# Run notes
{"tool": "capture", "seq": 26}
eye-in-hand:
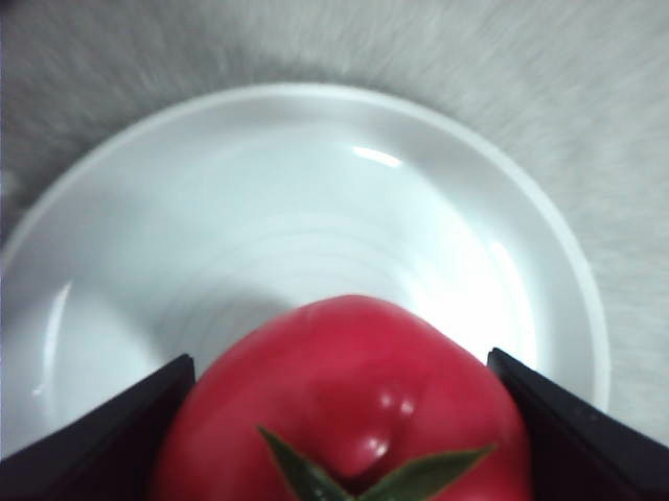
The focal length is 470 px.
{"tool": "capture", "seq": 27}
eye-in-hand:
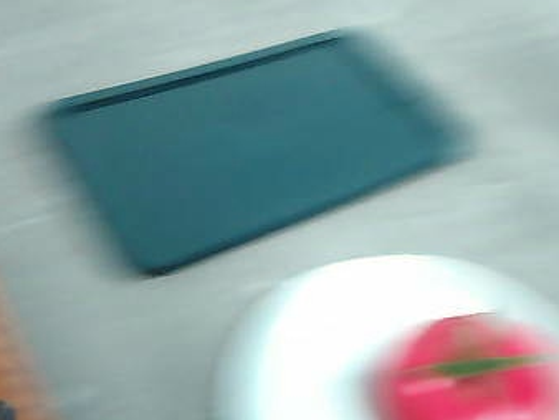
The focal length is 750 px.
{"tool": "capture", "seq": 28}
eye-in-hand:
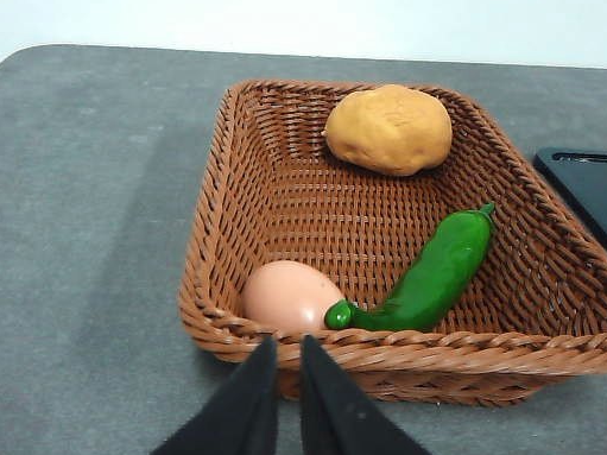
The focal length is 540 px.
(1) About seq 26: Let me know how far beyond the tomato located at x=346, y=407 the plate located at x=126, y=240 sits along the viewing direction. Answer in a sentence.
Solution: The plate located at x=126, y=240 is 69 millimetres farther back.
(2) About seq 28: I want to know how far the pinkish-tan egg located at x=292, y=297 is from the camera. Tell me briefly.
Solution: Looks like 241 millimetres.
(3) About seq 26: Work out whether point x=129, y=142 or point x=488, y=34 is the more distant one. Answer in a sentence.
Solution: Point x=488, y=34 is farther.
